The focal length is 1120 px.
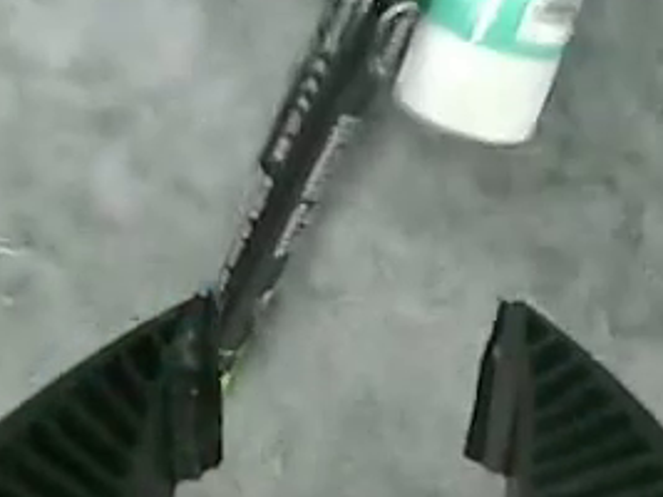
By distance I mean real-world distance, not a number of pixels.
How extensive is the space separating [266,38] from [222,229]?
0.03 metres

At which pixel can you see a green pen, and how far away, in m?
(361, 38), 0.138 m

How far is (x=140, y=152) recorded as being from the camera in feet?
0.53

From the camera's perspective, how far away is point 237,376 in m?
0.18

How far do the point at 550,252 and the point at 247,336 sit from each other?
0.05 metres

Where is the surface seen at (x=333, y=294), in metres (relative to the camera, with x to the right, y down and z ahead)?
(0.000, 0.007, 0.173)

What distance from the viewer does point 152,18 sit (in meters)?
0.15

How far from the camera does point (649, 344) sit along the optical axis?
0.18 metres

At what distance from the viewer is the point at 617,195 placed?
0.546 ft

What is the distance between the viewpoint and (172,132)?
161mm

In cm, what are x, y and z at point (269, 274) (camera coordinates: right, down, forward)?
(-0.9, 0.4, 15.9)

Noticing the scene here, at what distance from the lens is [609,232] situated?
0.553 feet

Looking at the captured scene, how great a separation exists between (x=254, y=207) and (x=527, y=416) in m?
0.06

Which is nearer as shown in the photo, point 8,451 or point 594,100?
point 8,451

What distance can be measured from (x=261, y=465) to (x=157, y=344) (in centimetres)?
7.0

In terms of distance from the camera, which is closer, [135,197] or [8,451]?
[8,451]

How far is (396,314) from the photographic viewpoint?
174mm
